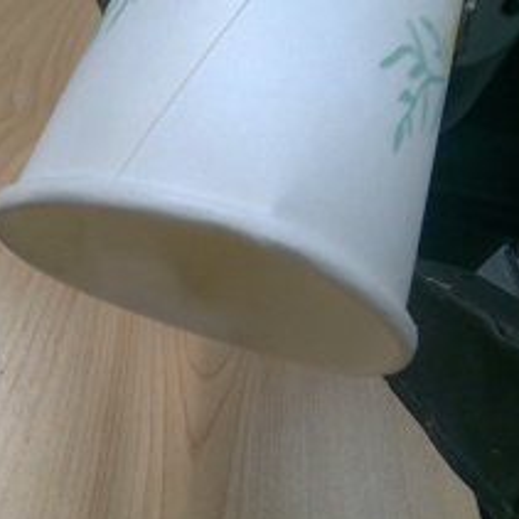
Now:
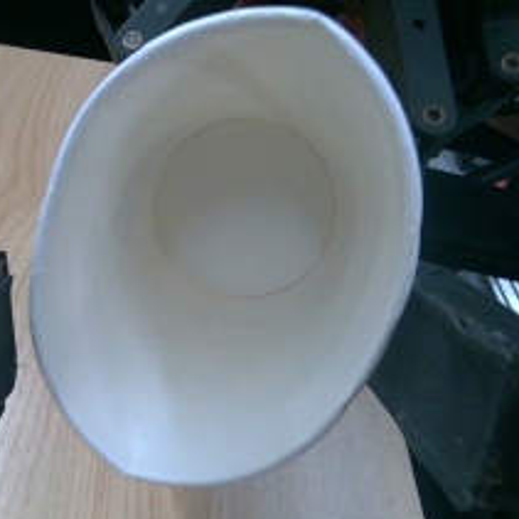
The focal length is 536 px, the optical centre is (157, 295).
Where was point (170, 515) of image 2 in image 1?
[186, 465]
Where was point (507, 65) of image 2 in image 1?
moved
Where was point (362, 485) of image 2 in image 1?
[403, 448]
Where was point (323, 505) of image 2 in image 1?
[358, 466]
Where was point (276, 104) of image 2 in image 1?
out of view
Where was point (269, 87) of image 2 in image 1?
out of view
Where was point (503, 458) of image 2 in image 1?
on the gripper
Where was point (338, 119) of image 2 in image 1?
out of view
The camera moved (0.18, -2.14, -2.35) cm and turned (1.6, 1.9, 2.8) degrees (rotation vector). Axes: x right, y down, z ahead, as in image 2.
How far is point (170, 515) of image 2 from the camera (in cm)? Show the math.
Same point in image 1: (186, 465)
Lens distortion: small
Corrected for the turn = (186, 465) rotated by (-1.6, -1.9, -2.8) degrees = (177, 480)
Parallax in y = 480 - 515 = -35 px
Pixels from centre = 480 - 295 = 185 px
Depth = (focal length × move down - pixels from centre × move ahead) / parallax = (536 × (-2.14) - 185 × (-2.35)) / (-35) = (-1147.04 - (-434.75)) / (-35) = -712.29 / (-35) = 20.4 cm
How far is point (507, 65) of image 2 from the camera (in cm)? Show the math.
Same point in image 1: it moved, so can't triangulate
Depth by eye ≈ 12.4 cm
